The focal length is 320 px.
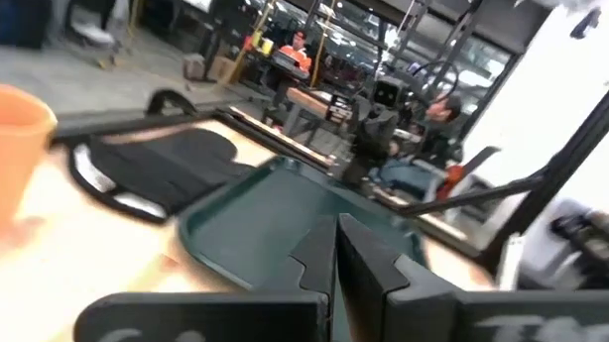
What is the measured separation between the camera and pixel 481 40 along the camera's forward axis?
3721 mm

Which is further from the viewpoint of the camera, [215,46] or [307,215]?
[215,46]

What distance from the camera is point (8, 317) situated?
0.681ft

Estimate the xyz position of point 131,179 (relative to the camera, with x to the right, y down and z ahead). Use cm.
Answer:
(-19.5, 1.0, 36.0)

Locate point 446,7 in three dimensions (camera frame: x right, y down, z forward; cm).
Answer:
(214.3, -246.5, 481.6)

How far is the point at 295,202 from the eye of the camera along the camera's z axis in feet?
1.840

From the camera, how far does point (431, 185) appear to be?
2.347 meters

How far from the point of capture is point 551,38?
3.120 metres

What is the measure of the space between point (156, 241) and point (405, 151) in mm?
440

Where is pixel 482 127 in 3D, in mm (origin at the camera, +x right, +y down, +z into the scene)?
(1963, -480, 3527)

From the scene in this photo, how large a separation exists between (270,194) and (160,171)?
0.188m

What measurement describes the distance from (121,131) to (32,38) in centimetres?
337.2

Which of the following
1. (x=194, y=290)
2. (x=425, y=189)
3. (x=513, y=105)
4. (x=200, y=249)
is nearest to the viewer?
(x=194, y=290)

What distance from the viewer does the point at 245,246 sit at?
1.262 feet

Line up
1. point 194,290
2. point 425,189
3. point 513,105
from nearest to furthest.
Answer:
point 194,290, point 425,189, point 513,105

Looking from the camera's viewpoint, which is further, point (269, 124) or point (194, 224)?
point (269, 124)

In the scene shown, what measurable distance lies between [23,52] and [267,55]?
9.006 ft

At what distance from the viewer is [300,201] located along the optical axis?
574mm

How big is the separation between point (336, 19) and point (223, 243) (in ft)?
17.137

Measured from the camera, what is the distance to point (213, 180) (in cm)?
47.4

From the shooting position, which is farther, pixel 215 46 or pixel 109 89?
pixel 215 46

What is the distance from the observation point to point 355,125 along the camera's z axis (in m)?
0.573

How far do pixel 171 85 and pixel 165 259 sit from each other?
13.591 ft
